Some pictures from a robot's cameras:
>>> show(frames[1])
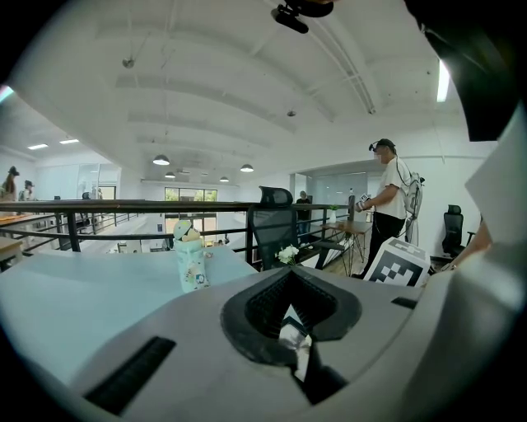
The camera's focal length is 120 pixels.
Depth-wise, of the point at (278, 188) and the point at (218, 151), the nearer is the point at (278, 188).
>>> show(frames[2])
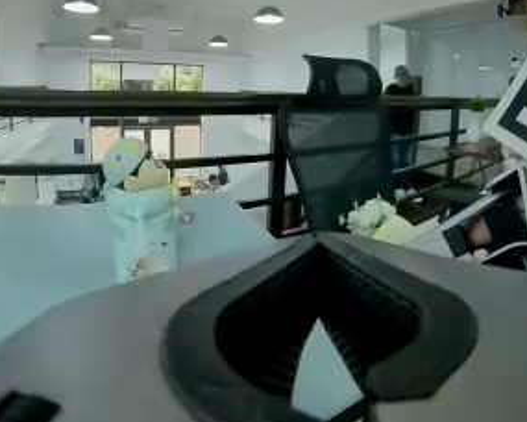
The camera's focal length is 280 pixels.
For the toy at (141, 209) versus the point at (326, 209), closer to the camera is the toy at (141, 209).
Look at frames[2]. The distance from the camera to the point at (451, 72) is 3.6m.
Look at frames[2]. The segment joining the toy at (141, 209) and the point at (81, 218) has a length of 0.4m.
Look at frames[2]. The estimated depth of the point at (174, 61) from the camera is 5.5m.
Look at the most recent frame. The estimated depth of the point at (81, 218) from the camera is 0.6m.
